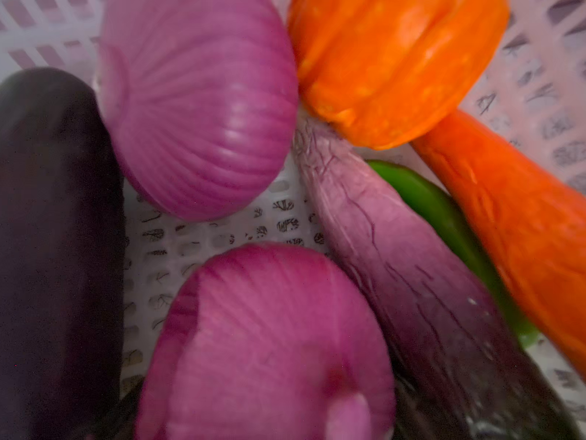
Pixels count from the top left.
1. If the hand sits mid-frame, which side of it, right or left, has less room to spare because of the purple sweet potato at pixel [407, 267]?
right
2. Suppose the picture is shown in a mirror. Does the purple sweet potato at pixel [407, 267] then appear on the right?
no
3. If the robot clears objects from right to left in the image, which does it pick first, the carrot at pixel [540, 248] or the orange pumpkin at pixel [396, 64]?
the carrot
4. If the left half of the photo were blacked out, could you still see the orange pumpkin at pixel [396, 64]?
yes
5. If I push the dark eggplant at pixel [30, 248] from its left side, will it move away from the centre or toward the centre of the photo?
toward the centre
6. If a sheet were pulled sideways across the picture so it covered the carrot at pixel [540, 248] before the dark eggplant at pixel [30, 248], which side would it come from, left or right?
right
